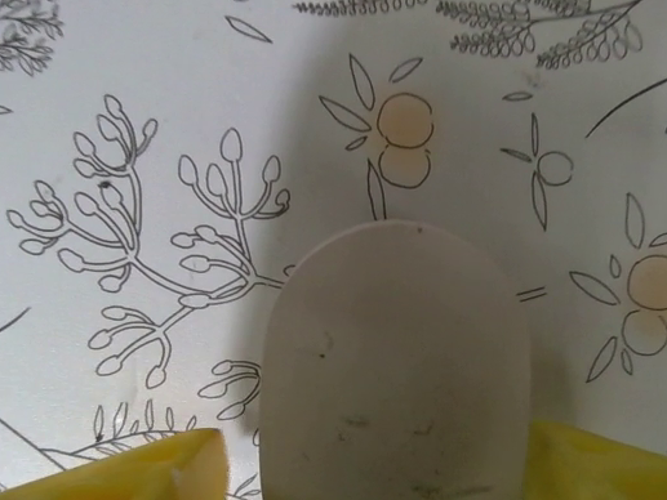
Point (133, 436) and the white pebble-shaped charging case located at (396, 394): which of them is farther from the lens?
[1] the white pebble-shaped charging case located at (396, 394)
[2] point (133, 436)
2
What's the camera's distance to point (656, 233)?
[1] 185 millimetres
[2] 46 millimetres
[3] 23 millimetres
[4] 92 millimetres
4
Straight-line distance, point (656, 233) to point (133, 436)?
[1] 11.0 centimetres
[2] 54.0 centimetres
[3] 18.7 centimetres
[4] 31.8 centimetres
1
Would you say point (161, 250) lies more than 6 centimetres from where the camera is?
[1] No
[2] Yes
2
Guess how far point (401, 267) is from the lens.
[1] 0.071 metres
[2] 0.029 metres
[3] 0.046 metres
1
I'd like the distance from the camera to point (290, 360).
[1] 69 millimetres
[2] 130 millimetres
1
